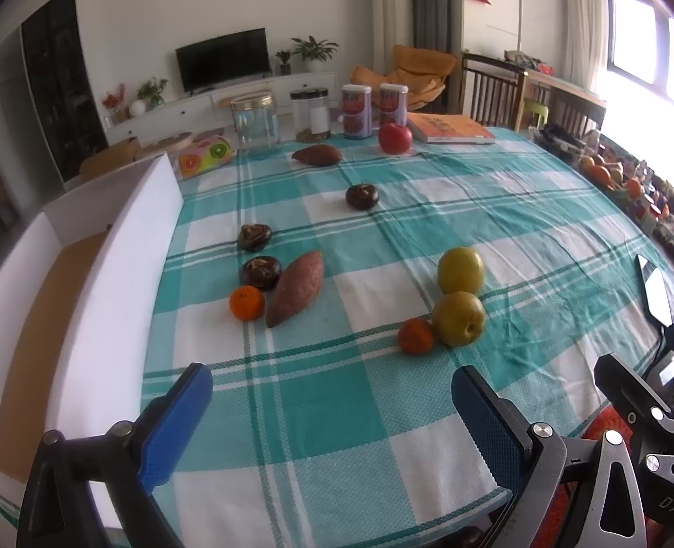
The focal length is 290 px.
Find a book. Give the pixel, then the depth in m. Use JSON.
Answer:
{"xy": [450, 128], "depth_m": 0.596}

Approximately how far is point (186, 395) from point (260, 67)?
2.987 meters

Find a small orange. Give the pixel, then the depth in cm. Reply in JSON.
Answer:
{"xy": [416, 335], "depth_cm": 22.9}

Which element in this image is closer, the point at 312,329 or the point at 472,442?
the point at 472,442

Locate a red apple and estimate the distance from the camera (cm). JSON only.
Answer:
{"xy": [394, 137], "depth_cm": 50.6}

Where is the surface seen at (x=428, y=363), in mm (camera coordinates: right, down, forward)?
(79, 76, 235)

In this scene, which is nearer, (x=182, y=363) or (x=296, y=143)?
(x=182, y=363)

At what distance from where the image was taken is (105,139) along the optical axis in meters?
2.026

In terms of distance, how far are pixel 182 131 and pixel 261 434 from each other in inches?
114.94

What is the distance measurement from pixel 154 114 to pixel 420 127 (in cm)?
268.1

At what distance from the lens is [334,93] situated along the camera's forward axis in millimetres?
2471

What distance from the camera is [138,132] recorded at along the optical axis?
211.7 centimetres

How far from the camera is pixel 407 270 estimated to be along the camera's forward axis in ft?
1.025

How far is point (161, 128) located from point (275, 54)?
1291 millimetres

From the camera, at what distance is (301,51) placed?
7.065 ft

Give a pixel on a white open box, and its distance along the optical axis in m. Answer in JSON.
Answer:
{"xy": [97, 273], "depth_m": 0.188}

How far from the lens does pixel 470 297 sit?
22.8 cm

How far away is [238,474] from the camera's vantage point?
0.173 m

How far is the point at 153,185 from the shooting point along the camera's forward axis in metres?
0.324

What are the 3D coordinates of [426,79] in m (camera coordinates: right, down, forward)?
(0.624, -1.348, 1.637)

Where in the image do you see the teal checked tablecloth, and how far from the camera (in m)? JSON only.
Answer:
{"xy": [334, 425], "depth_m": 0.202}

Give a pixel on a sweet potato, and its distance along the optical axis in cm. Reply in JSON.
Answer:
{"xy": [296, 288], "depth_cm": 26.2}

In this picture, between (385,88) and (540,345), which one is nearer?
(540,345)
